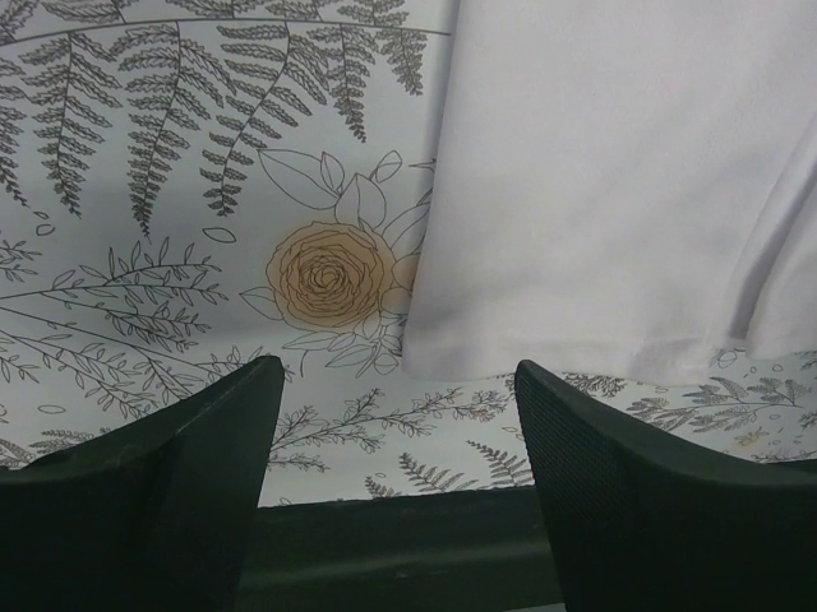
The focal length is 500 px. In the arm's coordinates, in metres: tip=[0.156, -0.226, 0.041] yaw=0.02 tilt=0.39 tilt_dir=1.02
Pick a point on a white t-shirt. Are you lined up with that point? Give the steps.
White t-shirt: pixel (622, 222)
Going straight down, the gripper lands at: (377, 320)
Gap right in the picture ≈ 0.085 m
Gap up in the picture ≈ 0.031 m
Picture right, in the arm's axes = (cos(yaw), sin(yaw)) = (cos(0.02), sin(0.02)) = (1.000, 0.020)
Picture up, in the arm's axes = (-sin(yaw), cos(yaw)) = (-0.020, 1.000)
Move = gap right × picture right + gap up × picture up = 0.085 × (1.000, 0.020) + 0.031 × (-0.020, 1.000) = (0.084, 0.033) m
New position = tip + move = (0.156, -0.226) + (0.084, 0.033) = (0.240, -0.193) m
Distance to move = √(0.084² + 0.033²) = 0.090 m
Lined up (within 0.02 m)? 0.090 ≥ 0.02, so no
